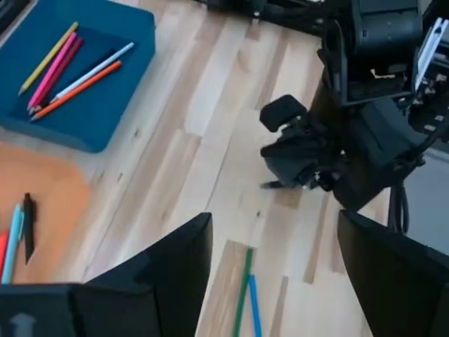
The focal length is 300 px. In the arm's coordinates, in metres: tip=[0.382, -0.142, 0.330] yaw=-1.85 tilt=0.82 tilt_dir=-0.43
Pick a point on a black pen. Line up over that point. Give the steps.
Black pen: at (28, 201)
Spot straight below the gripper: (216, 294)
Offset right in the image ≈ -0.266 m
Offset up in the image ≈ 0.116 m
Image right, in the arm's axes = (cos(yaw), sin(yaw)) = (cos(-1.85), sin(-1.85)) = (-0.276, -0.961)
Image up, in the arm's axes = (-sin(yaw), cos(yaw)) = (0.961, -0.276)
Move = offset right * image right + offset up * image up = -0.266 * (-0.276, -0.961) + 0.116 * (0.961, -0.276) = (0.185, 0.224) m
Goal = tip + move = (0.382, -0.142) + (0.185, 0.224) = (0.567, 0.082) m
Distance to move = sqrt(0.185^2 + 0.224^2) = 0.291 m
Already lined up (within 0.02 m)? 0.291 >= 0.02, so no
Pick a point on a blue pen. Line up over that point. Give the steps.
Blue pen: at (17, 215)
Spot straight below the gripper: (216, 294)
Offset right in the image ≈ -0.276 m
Offset up in the image ≈ 0.096 m
Image right, in the arm's axes = (cos(yaw), sin(yaw)) = (cos(-1.85), sin(-1.85)) = (-0.276, -0.961)
Image up, in the arm's axes = (-sin(yaw), cos(yaw)) = (0.961, -0.276)
Move = offset right * image right + offset up * image up = -0.276 * (-0.276, -0.961) + 0.096 * (0.961, -0.276) = (0.168, 0.239) m
Goal = tip + move = (0.382, -0.142) + (0.168, 0.239) = (0.550, 0.097) m
Distance to move = sqrt(0.168^2 + 0.239^2) = 0.292 m
Already lined up (within 0.02 m)? 0.292 >= 0.02, so no
